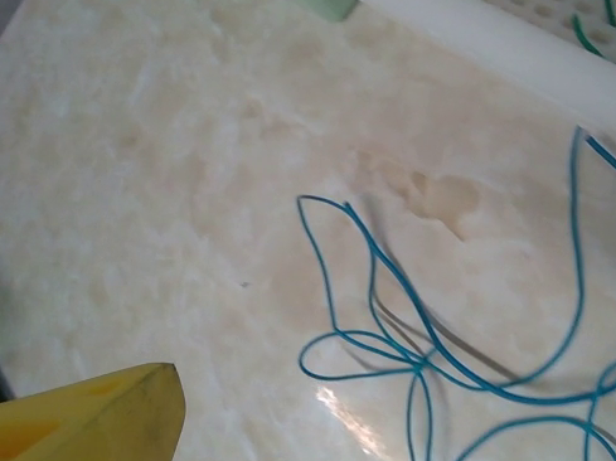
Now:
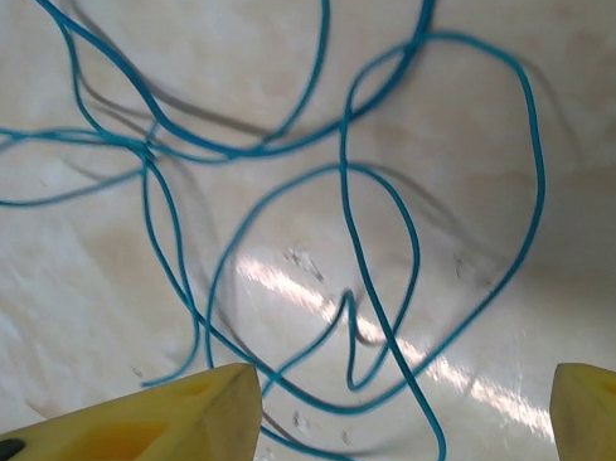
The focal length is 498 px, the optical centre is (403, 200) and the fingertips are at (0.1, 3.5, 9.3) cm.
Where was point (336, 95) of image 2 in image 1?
[577, 368]
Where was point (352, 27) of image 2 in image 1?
[598, 324]
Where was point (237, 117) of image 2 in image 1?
[492, 358]
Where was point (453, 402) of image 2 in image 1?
out of view
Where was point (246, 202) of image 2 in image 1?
[485, 422]
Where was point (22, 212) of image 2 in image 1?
[303, 376]
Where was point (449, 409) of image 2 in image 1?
out of view
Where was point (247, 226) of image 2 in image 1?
[482, 440]
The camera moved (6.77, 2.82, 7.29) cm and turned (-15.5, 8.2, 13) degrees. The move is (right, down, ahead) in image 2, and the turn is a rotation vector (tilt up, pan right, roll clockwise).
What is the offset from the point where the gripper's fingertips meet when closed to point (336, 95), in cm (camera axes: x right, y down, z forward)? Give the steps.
Match in image 1: (577, 368)
Lens distortion: small
With the camera's turn undone = (577, 368) rotated by (15.5, -8.2, -13) degrees = (511, 193)
Parallax in x = 511 - 336 = 175 px
Pixels from centre = 511 - 403 = 108 px
Depth = (focal length * move right - pixels from centre * move ahead) / parallax = (498 * 6.77 - 108 * 7.29) / 175 = (3371.46 - 787.32) / 175 = 2584.14 / 175 = 14.8 cm
Right of the camera = (x - centre x) * depth / focal length = (336 - 403) * 14.8 / 498 = -2.0 cm
Down from the camera = (y - centre y) * depth / focal length = (95 - 200) * 14.8 / 498 = -3.1 cm
From the fingertips = (right, down, depth) - fingertips = (-2.0, -3.1, 14.8) - (0.1, 3.5, 9.3) = (-2.1, -6.6, 5.5) cm
Would closing now pinch that exact spot? no
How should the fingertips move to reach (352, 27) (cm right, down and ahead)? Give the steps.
Match in image 1: (598, 324)
Lens distortion: small
With the camera's turn undone = (598, 324) rotated by (15.5, -8.2, -13) degrees = (524, 149)
Parallax in x = 524 - 352 = 172 px
Pixels from centre = 524 - 403 = 121 px
Depth = (focal length * move right - pixels from centre * move ahead) / parallax = (498 * 6.77 - 121 * 7.29) / 172 = (3371.46 - 882.09) / 172 = 2489.37 / 172 = 14.5 cm
Right of the camera = (x - centre x) * depth / focal length = (352 - 403) * 14.5 / 498 = -1.5 cm
Down from the camera = (y - centre y) * depth / focal length = (27 - 200) * 14.5 / 498 = -5.0 cm
From the fingertips = (right, down, depth) - fingertips = (-1.5, -5.0, 14.5) - (0.1, 3.5, 9.3) = (-1.6, -8.5, 5.2) cm
Would closing now pinch that exact spot? no
